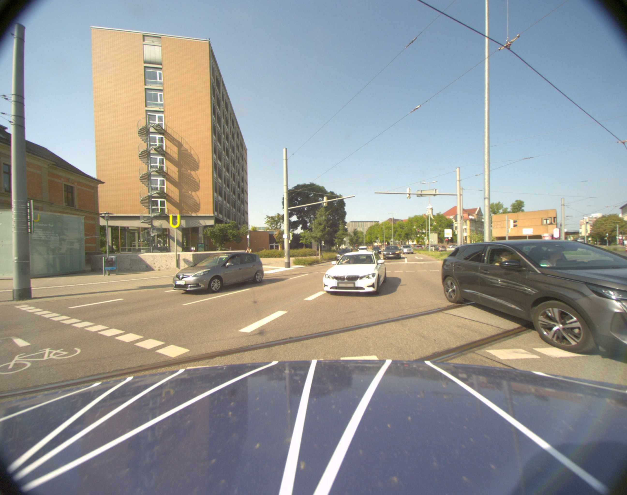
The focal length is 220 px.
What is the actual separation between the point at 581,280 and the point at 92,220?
134 ft

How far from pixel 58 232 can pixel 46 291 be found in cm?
716

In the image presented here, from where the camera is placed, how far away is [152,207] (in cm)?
3722

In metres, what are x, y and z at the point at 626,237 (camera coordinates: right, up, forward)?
(79.78, 3.28, 56.38)

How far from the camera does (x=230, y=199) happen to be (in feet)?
172

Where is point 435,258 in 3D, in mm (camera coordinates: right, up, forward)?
(13750, -961, 25177)

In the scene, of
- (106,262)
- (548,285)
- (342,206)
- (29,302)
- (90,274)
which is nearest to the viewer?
(548,285)

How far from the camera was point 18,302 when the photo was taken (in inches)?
320

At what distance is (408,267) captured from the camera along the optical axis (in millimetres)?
17175

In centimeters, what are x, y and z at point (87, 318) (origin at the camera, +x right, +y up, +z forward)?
(-638, -192, 617)

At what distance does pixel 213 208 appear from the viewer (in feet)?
127

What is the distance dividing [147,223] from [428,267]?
141ft

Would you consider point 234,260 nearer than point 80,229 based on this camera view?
Yes

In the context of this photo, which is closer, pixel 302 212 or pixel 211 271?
pixel 211 271

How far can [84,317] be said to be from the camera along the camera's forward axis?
6.20 m

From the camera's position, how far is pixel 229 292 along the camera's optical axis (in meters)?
9.65

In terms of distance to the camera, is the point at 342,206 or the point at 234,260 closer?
the point at 234,260

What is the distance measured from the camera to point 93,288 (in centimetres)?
1107

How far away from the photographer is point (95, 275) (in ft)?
51.6

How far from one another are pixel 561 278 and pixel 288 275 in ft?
43.5

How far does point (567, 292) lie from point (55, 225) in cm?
2398

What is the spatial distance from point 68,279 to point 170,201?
27.4 m

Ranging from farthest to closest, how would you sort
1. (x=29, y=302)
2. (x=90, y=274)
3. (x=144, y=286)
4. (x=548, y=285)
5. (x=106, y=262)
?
(x=90, y=274), (x=106, y=262), (x=144, y=286), (x=29, y=302), (x=548, y=285)
